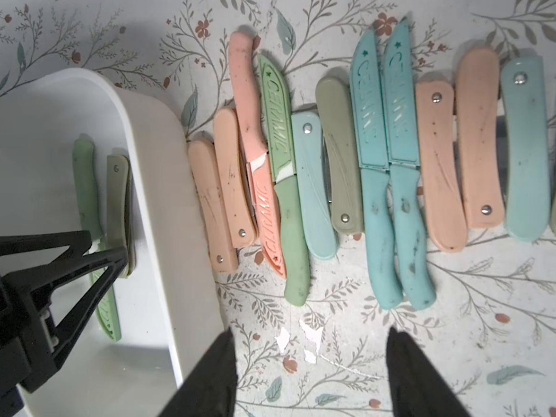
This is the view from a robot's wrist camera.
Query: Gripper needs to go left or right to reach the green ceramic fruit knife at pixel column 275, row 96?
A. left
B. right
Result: A
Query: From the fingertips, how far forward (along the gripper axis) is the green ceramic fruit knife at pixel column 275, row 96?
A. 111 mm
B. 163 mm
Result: B
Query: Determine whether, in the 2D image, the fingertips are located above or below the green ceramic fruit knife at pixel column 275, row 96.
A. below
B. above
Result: A
